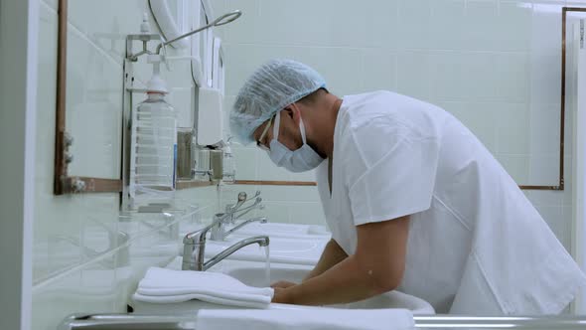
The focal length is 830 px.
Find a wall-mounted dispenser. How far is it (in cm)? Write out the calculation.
Pixel: (162, 124)
Endpoints: (154, 1), (154, 208)
Size in the image = 208 - 1 = 207 px
True size: about 40.3 cm
Depth = focal length * true size / size in the image = 830 * 40.3 / 207 = 161.6 cm
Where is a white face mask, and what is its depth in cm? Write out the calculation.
Pixel: (293, 156)
Endpoints: (273, 133), (312, 169)
Size in the image = sqrt((312 - 273)^2 + (169 - 133)^2) = 53 px
True size: about 12.8 cm
Depth = focal length * true size / size in the image = 830 * 12.8 / 53 = 200.5 cm
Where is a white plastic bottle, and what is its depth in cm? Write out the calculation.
Pixel: (155, 145)
Endpoints: (155, 56), (155, 203)
Size in the image = 203 - 56 = 147 px
True size: about 28.8 cm
Depth = focal length * true size / size in the image = 830 * 28.8 / 147 = 162.6 cm
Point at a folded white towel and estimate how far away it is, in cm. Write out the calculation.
Pixel: (200, 288)
Endpoints: (138, 283), (272, 295)
Size in the image = sqrt((272 - 138)^2 + (295 - 283)^2) = 135 px
True size: about 24.9 cm
Depth = focal length * true size / size in the image = 830 * 24.9 / 135 = 153.1 cm
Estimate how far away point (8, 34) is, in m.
1.172
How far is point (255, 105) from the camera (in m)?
1.969
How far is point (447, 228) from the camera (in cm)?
180.6
